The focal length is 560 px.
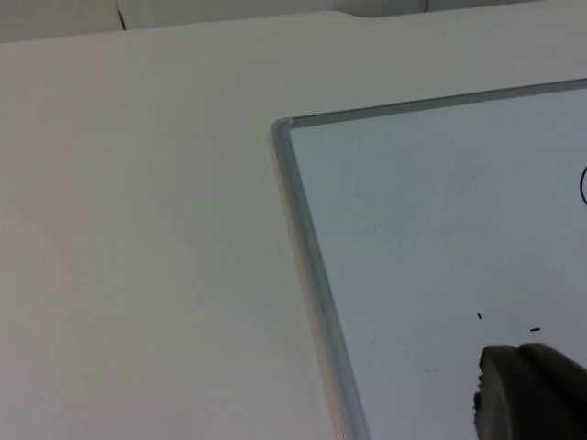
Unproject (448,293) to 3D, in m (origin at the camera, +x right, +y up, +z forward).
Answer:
(0.120, -0.050, 0.444)

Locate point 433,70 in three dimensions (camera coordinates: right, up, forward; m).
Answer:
(0.155, 0.182, 0.644)

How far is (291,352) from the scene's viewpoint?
0.412 metres

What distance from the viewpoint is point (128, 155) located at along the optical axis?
0.546m

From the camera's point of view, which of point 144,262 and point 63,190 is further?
point 63,190

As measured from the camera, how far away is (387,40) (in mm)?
685

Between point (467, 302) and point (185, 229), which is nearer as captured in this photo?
point (467, 302)

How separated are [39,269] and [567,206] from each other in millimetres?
454

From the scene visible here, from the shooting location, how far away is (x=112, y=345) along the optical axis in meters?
0.415

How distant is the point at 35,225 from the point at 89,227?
1.82 inches

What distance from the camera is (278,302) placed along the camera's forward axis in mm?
440

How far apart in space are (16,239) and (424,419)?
0.355 meters

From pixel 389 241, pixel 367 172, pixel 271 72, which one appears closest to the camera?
pixel 389 241

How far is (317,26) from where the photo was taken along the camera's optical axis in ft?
2.314

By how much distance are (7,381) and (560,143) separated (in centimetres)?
52.6

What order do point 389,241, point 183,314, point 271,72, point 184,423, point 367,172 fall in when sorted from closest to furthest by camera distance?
1. point 184,423
2. point 183,314
3. point 389,241
4. point 367,172
5. point 271,72

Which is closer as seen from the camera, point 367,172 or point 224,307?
point 224,307

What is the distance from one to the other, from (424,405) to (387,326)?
64 mm

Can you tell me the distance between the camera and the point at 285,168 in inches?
21.13

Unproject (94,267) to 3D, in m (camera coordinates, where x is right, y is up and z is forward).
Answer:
(-0.164, -0.030, 0.460)

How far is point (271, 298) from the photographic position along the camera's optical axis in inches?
17.40

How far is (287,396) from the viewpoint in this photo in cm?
39.1

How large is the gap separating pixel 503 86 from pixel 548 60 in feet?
0.266
